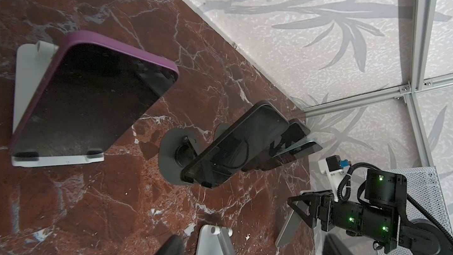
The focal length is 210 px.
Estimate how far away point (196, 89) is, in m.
0.387
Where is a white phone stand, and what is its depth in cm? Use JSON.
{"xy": [21, 74], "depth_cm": 19.5}
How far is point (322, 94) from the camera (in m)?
0.816
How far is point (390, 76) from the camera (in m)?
0.704
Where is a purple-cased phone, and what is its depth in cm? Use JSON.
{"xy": [92, 101], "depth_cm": 15.4}
